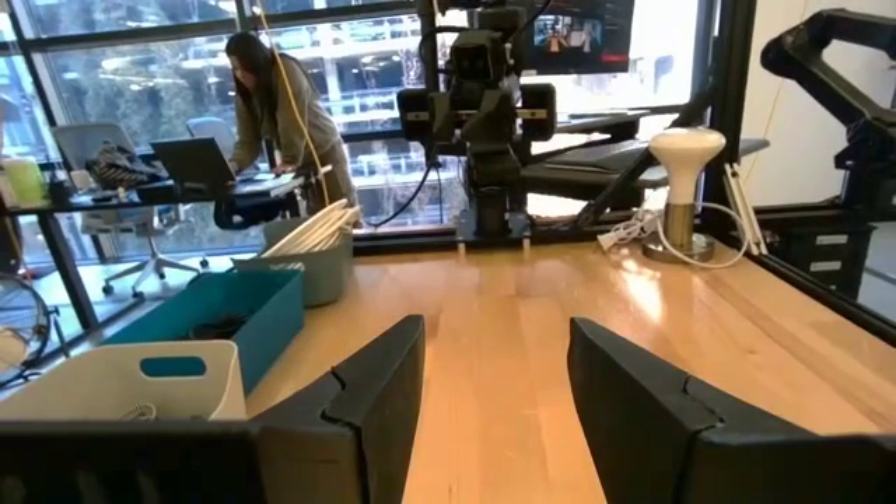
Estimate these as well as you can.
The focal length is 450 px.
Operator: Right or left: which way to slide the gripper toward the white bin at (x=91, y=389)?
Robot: left
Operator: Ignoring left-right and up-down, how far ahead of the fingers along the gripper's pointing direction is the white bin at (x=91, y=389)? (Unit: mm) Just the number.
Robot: 195
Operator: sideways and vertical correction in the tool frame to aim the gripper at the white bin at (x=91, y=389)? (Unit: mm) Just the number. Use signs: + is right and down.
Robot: (-291, 161)
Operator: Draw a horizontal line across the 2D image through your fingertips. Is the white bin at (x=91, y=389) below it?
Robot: yes
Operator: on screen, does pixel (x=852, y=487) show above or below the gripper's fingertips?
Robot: below
